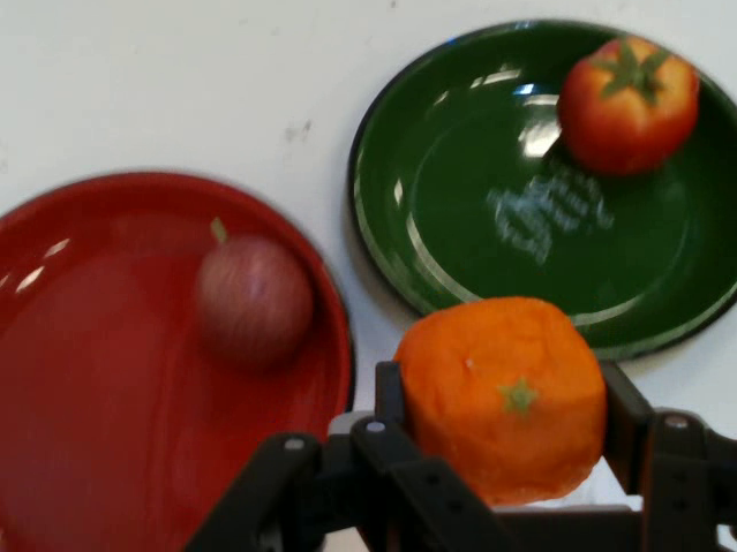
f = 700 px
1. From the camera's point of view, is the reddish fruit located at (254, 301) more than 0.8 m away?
no
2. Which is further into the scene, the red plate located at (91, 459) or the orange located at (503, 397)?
That's the red plate.
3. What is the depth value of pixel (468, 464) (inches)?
It's about 6.1 in away.
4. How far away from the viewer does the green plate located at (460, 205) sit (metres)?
The depth is 0.412 m.
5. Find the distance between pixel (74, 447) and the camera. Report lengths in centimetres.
36.9 cm.
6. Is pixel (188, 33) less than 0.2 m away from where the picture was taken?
no
